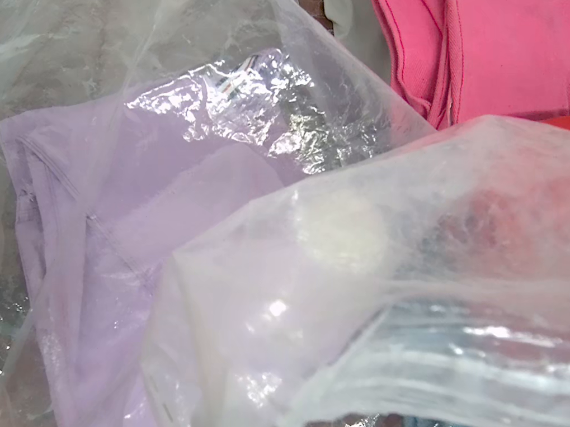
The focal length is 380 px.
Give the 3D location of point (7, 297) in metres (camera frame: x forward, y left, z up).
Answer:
(0.234, 0.199, -0.056)

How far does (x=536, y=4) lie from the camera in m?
0.42

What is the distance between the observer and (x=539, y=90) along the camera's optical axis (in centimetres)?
40.1

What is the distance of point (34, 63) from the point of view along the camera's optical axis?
1.005 feet

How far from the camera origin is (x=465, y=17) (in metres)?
0.38

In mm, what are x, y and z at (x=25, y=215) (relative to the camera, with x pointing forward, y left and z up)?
(257, 199, 0)

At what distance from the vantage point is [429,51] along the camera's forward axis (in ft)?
1.25

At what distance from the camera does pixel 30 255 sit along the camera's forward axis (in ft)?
0.81

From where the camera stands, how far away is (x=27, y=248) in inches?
9.82

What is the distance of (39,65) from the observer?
307 millimetres

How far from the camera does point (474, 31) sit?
37.6 cm
